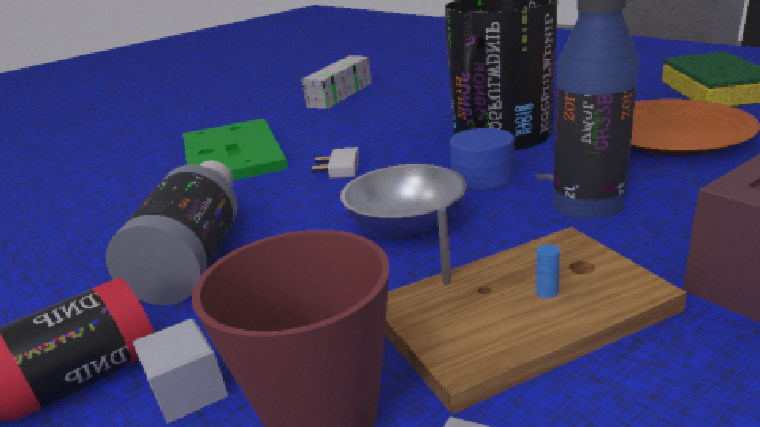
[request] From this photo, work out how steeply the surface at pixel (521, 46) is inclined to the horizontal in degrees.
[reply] Approx. 89°
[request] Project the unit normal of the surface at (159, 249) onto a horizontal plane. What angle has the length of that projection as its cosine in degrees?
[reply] Approx. 0°
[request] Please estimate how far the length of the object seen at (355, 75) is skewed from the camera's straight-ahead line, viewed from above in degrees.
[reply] Approx. 31°
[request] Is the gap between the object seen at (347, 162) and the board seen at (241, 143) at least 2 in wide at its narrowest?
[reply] No
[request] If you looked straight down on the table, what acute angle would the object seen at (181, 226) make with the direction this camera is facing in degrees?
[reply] Approx. 6°
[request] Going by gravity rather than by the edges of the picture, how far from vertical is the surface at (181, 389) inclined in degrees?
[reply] Approx. 0°
